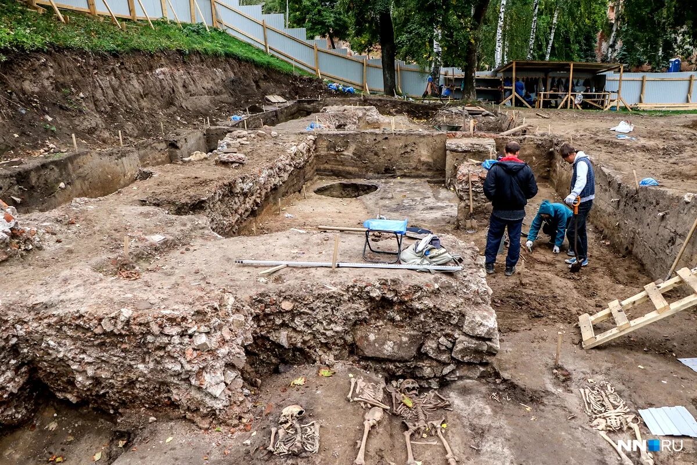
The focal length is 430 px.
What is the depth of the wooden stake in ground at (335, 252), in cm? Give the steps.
Edges: (337, 234), (333, 270)
Real size ≈ 35.0 cm
Size in pixels = √((337 − 333)² + (270 − 234)²) = 36 px
Depth = focal length × real size / size in pixels = 430 × 35.0 / 36 = 418.1 cm
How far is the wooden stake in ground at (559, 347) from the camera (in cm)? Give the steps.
Edges: (560, 331), (556, 367)
Real size ≈ 34.1 cm
Size in pixels = √((560 − 556)² + (367 − 331)²) = 36 px
Depth = focal length × real size / size in pixels = 430 × 34.1 / 36 = 407.3 cm
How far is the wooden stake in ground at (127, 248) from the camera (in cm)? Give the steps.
Edges: (127, 235), (126, 259)
Real size ≈ 24.8 cm
Size in pixels = √((127 − 126)² + (259 − 235)²) = 24 px
Depth = focal length × real size / size in pixels = 430 × 24.8 / 24 = 444.3 cm
